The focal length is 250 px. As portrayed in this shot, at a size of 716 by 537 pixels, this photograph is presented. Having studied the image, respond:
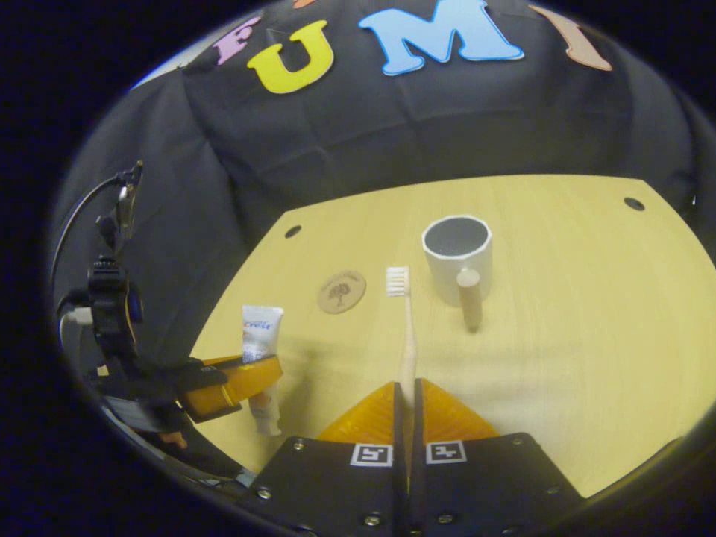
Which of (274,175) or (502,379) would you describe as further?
(274,175)

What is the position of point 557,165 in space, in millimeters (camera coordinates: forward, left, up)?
(394, -486, 314)

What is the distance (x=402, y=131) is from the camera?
0.54 m

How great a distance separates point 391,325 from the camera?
316 mm

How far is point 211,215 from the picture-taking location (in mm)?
837

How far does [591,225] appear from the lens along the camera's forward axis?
266mm

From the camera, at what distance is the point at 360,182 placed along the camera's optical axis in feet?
2.37

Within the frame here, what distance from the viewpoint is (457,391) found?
21.2cm

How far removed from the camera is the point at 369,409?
0.10 m

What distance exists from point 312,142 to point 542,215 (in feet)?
2.26

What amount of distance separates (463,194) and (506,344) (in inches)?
16.12

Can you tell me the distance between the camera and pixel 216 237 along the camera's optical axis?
89.3 centimetres

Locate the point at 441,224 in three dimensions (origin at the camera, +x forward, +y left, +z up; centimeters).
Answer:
(28.3, -10.3, 6.4)

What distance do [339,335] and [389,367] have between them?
9.8cm

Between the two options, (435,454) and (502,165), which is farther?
(502,165)

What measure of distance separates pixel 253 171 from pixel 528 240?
955mm

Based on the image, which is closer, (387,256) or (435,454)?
(435,454)
